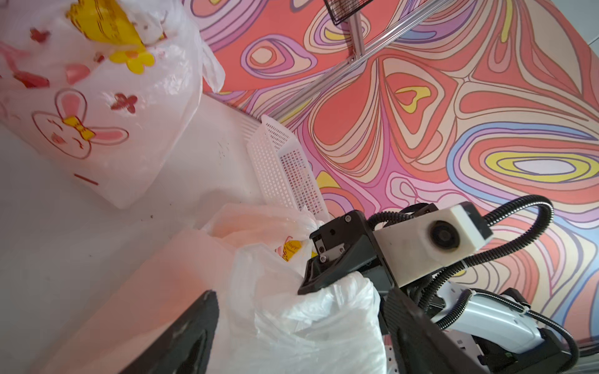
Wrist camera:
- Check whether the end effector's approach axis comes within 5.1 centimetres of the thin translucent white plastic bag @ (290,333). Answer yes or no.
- Yes.
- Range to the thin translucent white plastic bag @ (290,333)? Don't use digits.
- Twelve centimetres.
